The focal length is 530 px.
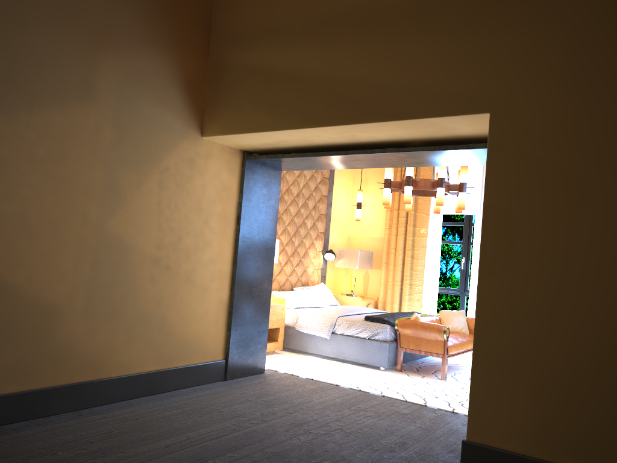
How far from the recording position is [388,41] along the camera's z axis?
3.73m

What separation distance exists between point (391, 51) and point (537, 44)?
96 centimetres

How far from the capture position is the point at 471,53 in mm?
3394

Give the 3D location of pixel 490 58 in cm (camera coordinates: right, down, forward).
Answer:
(113, -114, 332)

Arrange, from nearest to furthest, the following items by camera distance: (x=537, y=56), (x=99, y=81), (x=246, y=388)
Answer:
(x=537, y=56), (x=99, y=81), (x=246, y=388)

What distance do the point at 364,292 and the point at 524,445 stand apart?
238 inches

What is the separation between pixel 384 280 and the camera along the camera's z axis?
8.69 meters

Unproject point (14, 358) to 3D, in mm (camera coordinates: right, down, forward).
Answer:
(-1887, 743, 3432)

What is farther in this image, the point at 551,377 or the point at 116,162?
the point at 116,162

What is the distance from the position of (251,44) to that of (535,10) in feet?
7.33

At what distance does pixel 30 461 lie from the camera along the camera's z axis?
113 inches

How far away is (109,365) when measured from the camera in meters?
4.02

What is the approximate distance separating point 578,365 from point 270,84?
9.77ft

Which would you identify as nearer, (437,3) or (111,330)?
(437,3)

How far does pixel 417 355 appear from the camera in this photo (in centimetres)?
678

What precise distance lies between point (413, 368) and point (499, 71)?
4.09 meters

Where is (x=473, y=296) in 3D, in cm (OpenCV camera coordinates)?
(247, 81, 796)

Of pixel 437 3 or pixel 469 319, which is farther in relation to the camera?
pixel 469 319

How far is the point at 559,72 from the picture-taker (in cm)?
310

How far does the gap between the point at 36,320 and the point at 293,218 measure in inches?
183

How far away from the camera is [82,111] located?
374cm

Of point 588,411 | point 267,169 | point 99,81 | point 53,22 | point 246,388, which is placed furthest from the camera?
point 267,169

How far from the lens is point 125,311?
4120 mm
